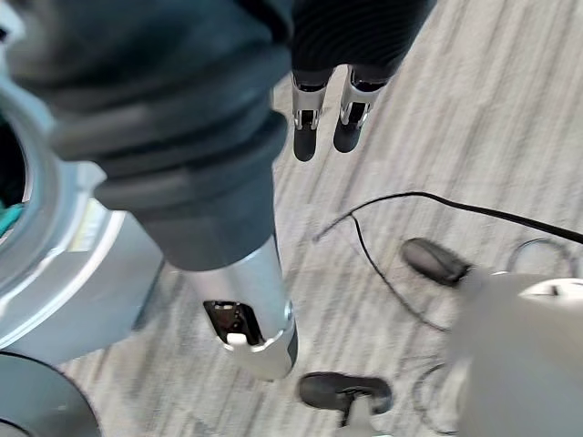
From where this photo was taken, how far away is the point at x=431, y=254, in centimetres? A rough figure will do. The point at x=431, y=254 is at a depth of 58 cm.
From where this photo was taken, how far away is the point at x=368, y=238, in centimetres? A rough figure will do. The depth of the point at x=368, y=238 is 60 cm.
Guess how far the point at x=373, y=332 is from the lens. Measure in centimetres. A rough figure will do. The distance between the lens and the point at x=373, y=332 is 58 cm.
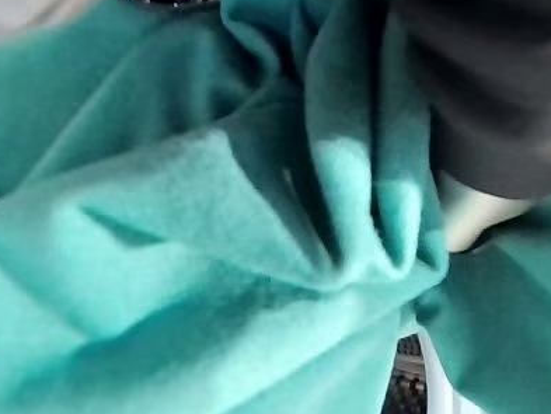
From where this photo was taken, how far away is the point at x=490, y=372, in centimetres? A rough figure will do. The point at x=490, y=372 is at a depth of 9 cm.
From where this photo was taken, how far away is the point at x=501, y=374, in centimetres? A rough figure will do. The depth of the point at x=501, y=374 is 9 cm.
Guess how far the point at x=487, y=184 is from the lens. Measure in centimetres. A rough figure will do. The distance between the lens and the point at x=487, y=184 is 7 cm.
